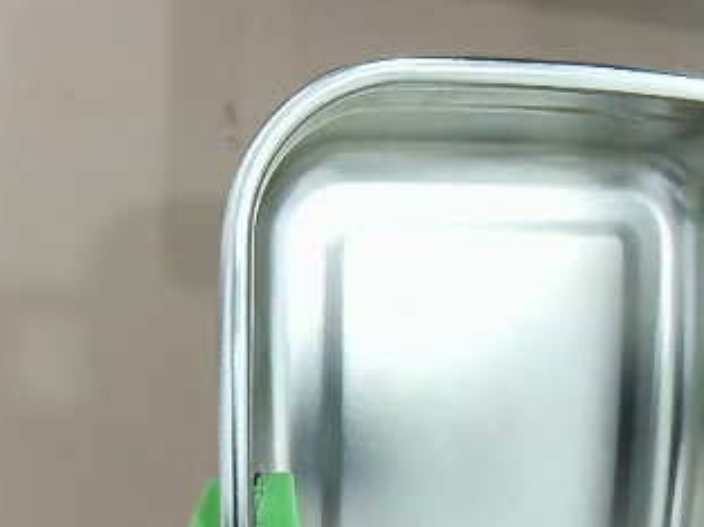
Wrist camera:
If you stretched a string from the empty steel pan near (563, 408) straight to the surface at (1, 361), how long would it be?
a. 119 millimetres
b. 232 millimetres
b
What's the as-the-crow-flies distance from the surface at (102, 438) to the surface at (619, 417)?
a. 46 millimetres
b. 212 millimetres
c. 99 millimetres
b
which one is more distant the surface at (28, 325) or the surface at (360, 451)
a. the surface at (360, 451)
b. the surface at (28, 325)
b
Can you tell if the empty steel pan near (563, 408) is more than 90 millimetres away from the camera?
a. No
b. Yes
b
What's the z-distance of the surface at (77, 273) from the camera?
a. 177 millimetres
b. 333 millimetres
b
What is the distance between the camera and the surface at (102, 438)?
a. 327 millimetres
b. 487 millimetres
a
